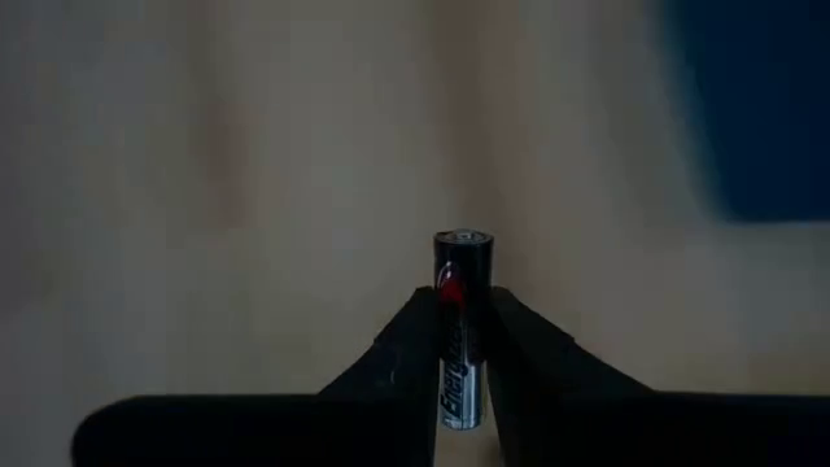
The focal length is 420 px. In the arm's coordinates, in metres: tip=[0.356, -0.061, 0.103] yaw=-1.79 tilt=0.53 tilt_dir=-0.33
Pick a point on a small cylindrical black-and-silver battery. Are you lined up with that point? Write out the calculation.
Small cylindrical black-and-silver battery: pixel (462, 324)
Going straight down, the gripper lands at: (426, 305)
Error right in the picture ≈ -0.003 m
Error up in the picture ≈ -0.004 m
Picture right, in the arm's axes = (cos(yaw), sin(yaw)) = (cos(-1.79), sin(-1.79)) = (-0.217, -0.976)
Picture up, in the arm's axes = (-sin(yaw), cos(yaw)) = (0.976, -0.217)
Move = error right · picture right + error up · picture up = -0.003 · (-0.217, -0.976) + (-0.004) · (0.976, -0.217) = (-0.003, 0.004) m
New position = tip + move = (0.356, -0.061) + (-0.003, 0.004) = (0.353, -0.057) m
Distance to move = √((-0.003)² + 0.004²) = 0.005 m
Lined up (within 0.02 m)? 0.005 < 0.02, so yes
